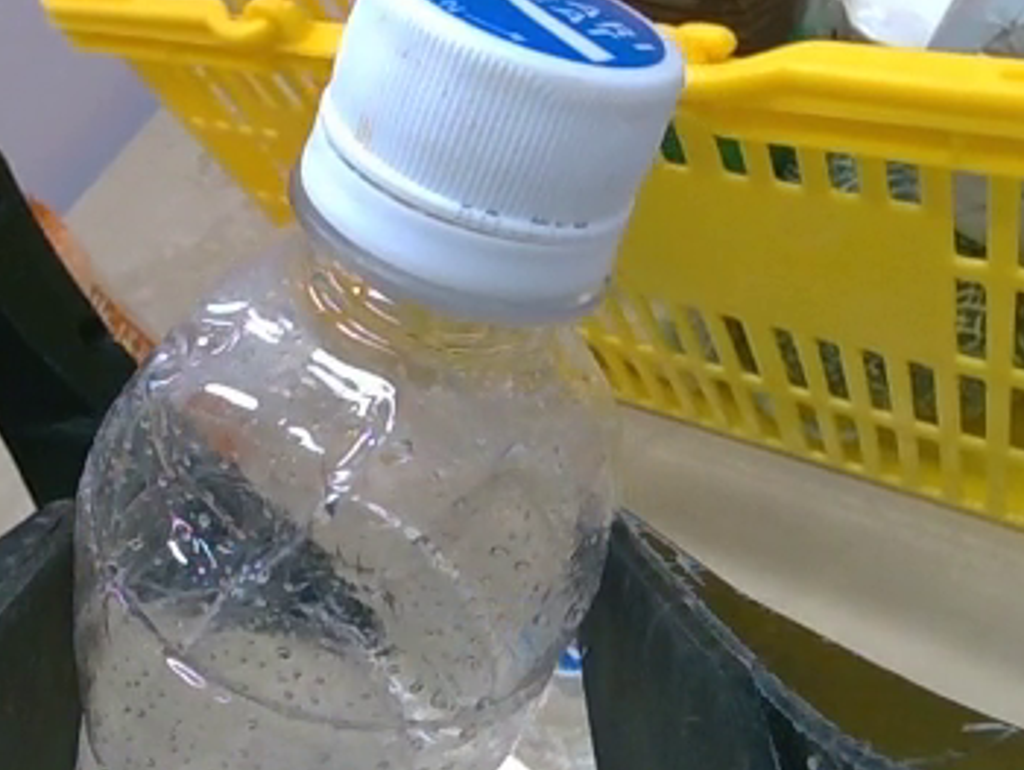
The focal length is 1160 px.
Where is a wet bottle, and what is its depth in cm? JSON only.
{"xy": [346, 487], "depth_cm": 11.3}
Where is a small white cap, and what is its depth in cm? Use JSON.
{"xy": [495, 106], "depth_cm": 9.6}
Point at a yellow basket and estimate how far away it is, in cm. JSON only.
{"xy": [803, 294], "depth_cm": 34.9}
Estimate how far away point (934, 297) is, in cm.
31.2
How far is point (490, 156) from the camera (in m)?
0.099
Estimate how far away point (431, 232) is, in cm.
10.4
